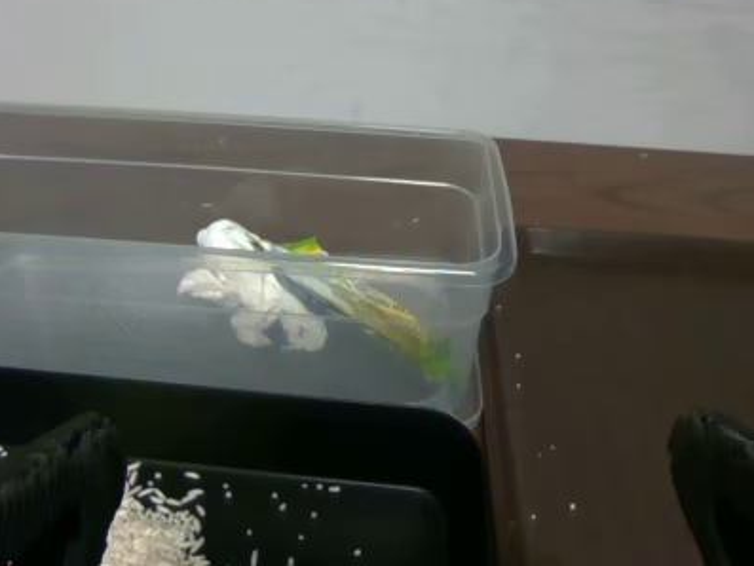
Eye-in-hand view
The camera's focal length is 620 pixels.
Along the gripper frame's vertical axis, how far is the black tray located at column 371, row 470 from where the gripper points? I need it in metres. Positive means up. -0.145
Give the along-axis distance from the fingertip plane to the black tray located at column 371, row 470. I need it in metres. 0.127
